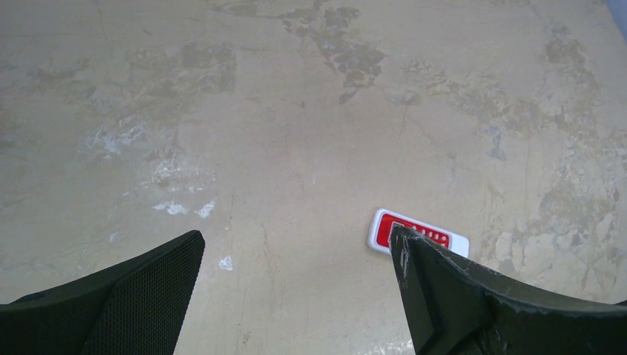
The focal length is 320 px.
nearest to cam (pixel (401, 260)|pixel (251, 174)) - pixel (401, 260)
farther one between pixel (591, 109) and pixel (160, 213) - pixel (591, 109)
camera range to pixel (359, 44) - 48.9 centimeters
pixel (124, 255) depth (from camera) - 36.2 centimeters
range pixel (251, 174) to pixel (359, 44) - 26.3 centimeters
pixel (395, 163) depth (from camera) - 44.7 centimeters
